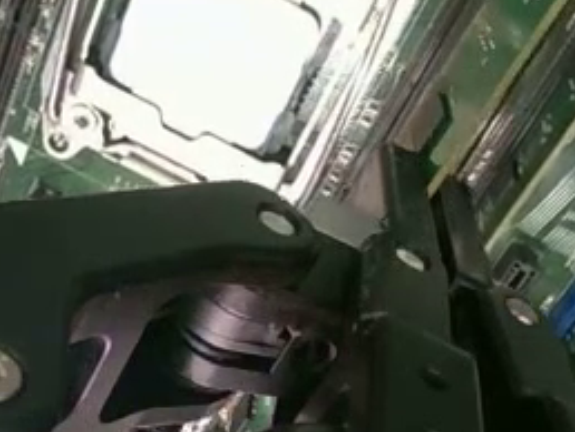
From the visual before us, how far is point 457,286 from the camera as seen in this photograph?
136 mm

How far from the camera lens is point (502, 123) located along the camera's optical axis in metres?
0.214

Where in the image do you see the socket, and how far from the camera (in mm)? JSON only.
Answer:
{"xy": [226, 32], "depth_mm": 213}

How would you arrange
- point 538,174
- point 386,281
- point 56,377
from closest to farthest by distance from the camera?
point 56,377 → point 386,281 → point 538,174

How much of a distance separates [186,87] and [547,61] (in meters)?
0.088

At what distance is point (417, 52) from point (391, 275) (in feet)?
0.337

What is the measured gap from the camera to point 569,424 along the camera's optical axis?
9.8 centimetres

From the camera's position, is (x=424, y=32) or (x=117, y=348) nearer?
(x=117, y=348)

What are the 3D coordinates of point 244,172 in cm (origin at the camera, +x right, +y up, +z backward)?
(-1.1, 1.1, -23.1)

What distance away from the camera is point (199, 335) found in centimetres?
11.3

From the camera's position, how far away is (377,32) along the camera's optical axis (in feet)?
0.688

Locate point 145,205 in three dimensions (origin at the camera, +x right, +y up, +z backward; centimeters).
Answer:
(-1.7, 0.1, -10.7)

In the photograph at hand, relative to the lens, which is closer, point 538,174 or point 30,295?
point 30,295

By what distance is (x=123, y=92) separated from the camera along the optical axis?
227 millimetres

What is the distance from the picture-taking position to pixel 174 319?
0.369 feet

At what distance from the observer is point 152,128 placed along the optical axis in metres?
0.230

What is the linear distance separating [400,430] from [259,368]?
35mm

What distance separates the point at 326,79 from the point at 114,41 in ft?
0.174
